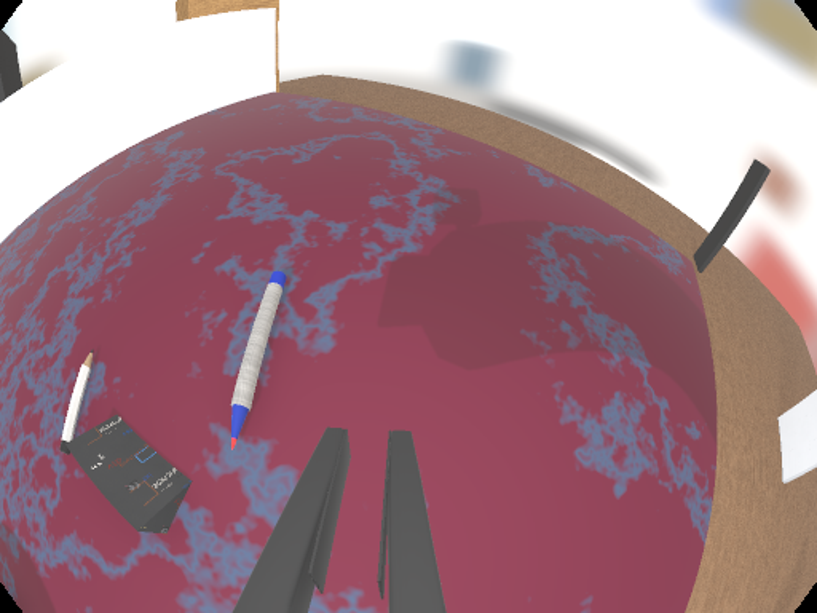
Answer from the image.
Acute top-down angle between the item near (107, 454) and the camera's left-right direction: 18°
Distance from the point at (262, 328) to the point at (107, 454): 0.146 m
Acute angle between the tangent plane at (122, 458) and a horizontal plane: 36°
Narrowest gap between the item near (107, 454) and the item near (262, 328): 0.037 m
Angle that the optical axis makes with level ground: 50°
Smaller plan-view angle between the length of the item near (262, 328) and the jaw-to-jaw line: 89°
